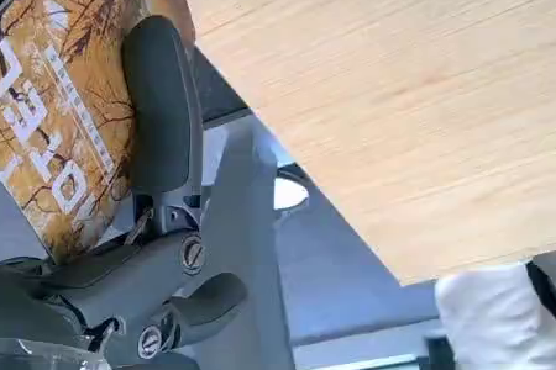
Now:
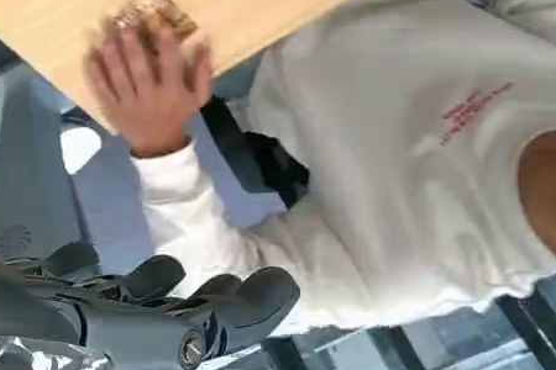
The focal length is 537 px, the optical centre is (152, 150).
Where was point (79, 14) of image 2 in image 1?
[432, 178]
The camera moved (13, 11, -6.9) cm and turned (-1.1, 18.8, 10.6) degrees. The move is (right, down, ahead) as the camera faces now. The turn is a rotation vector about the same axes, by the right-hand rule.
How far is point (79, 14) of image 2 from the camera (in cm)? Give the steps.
Same point in image 1: (432, 178)
Lens distortion: small
With the camera's turn undone = (432, 178) rotated by (1.1, -18.8, -10.6) degrees = (235, 134)
Shift in x = 235 - 79 = 156 px
Pixels from centre = 235 - 152 = 83 px
Depth = (focal length * move right - pixels from centre * move ahead) / shift = (537 * 13 - 83 * (-6.9)) / 156 = (6981 - (-572.7)) / 156 = 7553.7 / 156 = 48.4 cm
